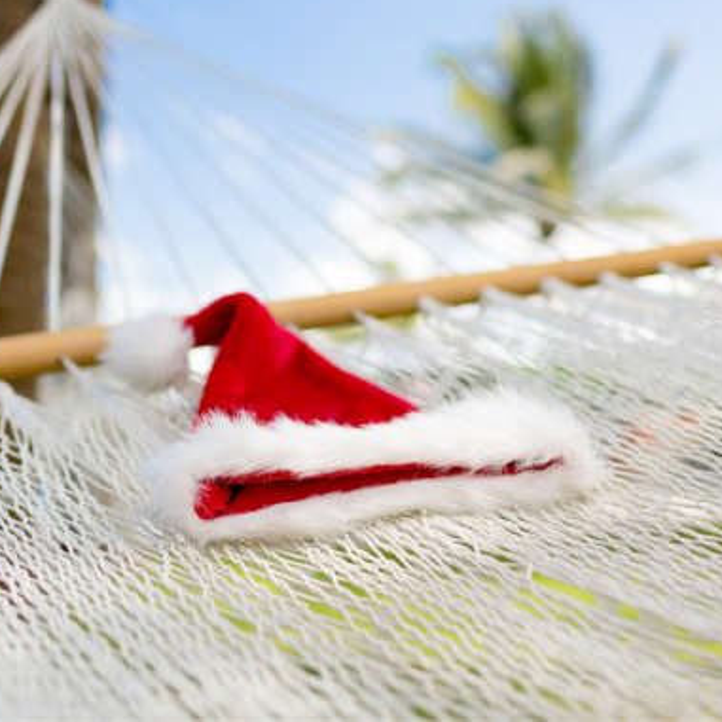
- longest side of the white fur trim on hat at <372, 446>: 253 mm
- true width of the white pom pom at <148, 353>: 55 mm
